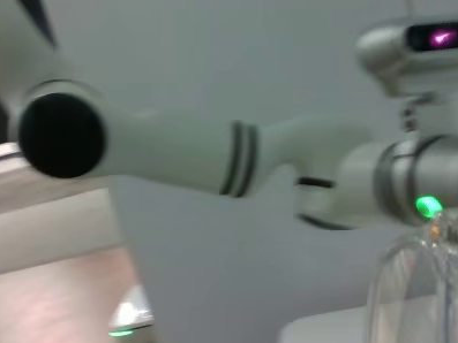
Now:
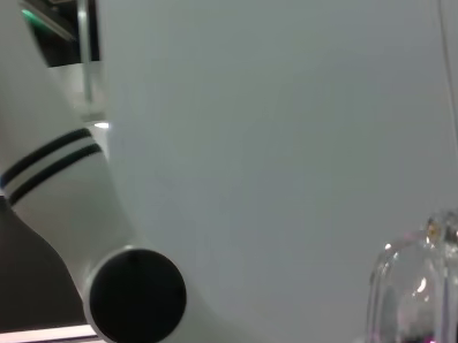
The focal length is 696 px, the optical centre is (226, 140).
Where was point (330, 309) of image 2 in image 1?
[283, 83]
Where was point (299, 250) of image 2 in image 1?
[247, 33]
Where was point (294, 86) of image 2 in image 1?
out of view
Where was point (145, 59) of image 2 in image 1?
out of view
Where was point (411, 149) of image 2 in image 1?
out of view
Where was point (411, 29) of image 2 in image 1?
out of view
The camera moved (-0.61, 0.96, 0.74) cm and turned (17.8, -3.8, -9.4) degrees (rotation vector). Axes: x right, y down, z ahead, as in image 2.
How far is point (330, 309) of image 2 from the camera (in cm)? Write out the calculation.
In image 1: (283, 83)
Lens distortion: small
With the camera's turn undone = (283, 83) rotated by (-17.8, 3.8, 9.4) degrees = (323, 316)
Shift in x = 323 - 330 = -7 px, too small to triangulate
Estimated depth ≈ 72.5 cm
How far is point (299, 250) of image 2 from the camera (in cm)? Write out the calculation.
In image 1: (247, 33)
Lens distortion: small
With the camera's turn undone = (247, 33) rotated by (-17.8, 3.8, 9.4) degrees = (293, 259)
Shift in y = 259 - 250 = 9 px, too small to triangulate
Estimated depth ≈ 73.8 cm
